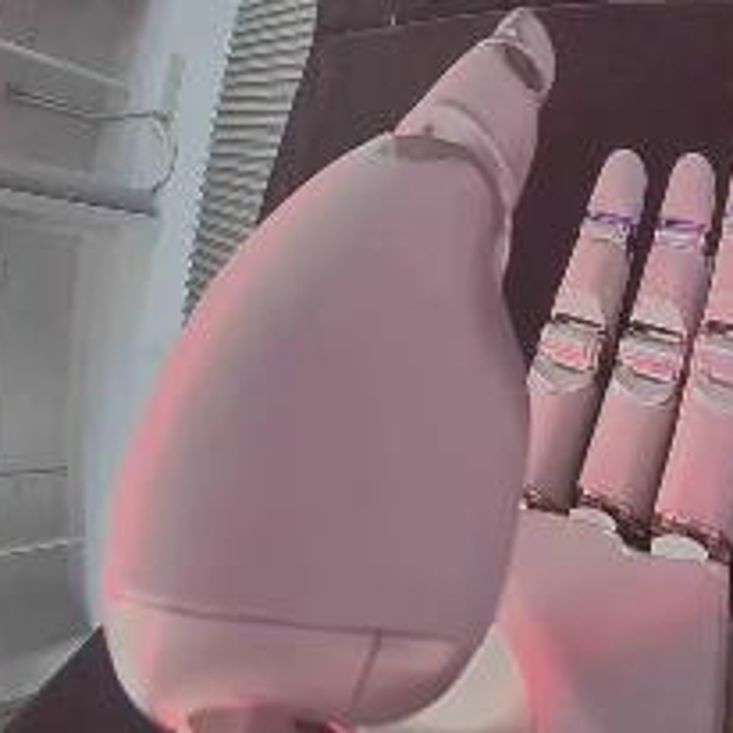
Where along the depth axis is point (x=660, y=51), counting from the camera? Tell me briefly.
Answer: Its depth is about 0.52 m.
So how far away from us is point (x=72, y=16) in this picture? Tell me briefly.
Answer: It's roughly 1.62 m from the lens.
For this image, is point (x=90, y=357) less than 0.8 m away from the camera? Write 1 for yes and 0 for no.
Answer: 0
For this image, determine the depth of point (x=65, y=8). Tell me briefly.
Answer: Roughly 1.59 m.
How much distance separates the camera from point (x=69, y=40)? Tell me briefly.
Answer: Its depth is about 1.66 m.
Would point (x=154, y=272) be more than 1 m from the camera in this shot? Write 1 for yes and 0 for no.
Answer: 1
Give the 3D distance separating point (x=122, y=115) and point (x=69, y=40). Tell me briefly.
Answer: 0.37 m
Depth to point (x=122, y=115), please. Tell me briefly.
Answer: 1.76 m or so.
